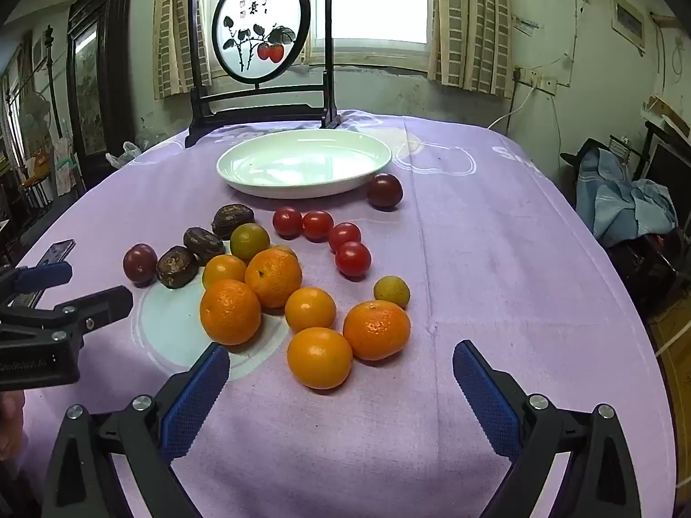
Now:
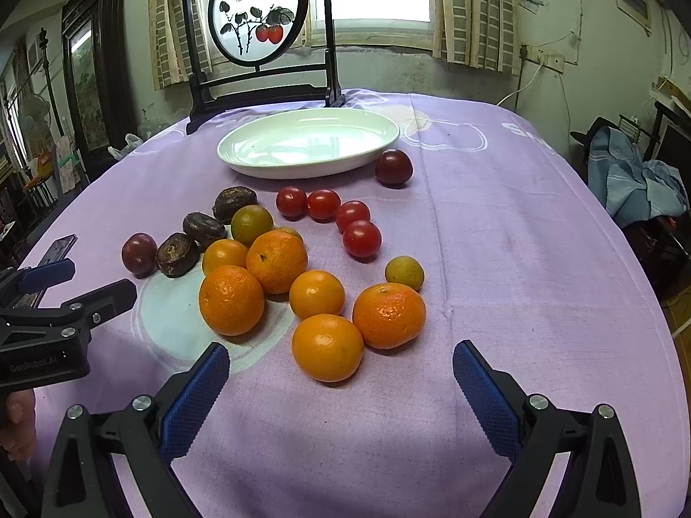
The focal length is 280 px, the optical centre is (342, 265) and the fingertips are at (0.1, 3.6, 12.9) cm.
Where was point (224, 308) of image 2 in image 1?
[224, 318]
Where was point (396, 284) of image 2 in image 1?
[384, 301]
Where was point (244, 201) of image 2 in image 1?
[243, 219]
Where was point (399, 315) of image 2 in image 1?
[385, 329]
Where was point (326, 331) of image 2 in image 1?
[320, 342]
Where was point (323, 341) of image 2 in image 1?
[317, 351]
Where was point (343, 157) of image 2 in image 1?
[337, 180]
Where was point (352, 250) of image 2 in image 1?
[343, 269]
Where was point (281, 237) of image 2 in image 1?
[278, 255]
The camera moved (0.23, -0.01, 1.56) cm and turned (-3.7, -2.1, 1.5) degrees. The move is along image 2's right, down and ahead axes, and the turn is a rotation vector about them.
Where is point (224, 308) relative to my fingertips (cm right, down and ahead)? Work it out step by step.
Same point in image 1: (224, 318)
Lens distortion: small
Without the rotation = (224, 318) rotated by (3.7, 2.1, -1.5) degrees = (238, 302)
Parallax in x = 238 - 224 = 14 px
Pixels from centre = 238 - 342 = -104 px
Depth = (focal length × move right - pixels from centre × move ahead) / parallax = (280 × 0.23 - (-104) × 1.56) / 14 = (64.4 - (-162.24)) / 14 = 226.64 / 14 = 16.2 cm
Right of the camera ≈ -7.4 cm
Down from the camera ≈ 2.7 cm
From the fingertips = (right, down, depth) - fingertips = (-7.4, 2.7, 16.2) - (0.1, 3.6, 12.9) = (-7.5, -0.9, 3.3) cm
Between the fingers? no
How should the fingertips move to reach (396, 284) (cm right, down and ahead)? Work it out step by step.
Same point in image 1: (384, 301)
Lens distortion: small
Without the rotation = (384, 301) rotated by (3.7, 2.1, -1.5) degrees = (395, 282)
Parallax in y = 282 - 284 = -2 px, too small to triangulate
Estimated depth ≈ 16.5 cm
Right of the camera = (x - centre x) × depth / focal length = (396 - 342) × 16.5 / 280 = 3.2 cm
Down from the camera = (y - centre y) × depth / focal length = (284 - 265) × 16.5 / 280 = 1.1 cm
From the fingertips = (right, down, depth) - fingertips = (3.2, 1.1, 16.5) - (0.1, 3.6, 12.9) = (3.1, -2.5, 3.6) cm
Between the fingers? no
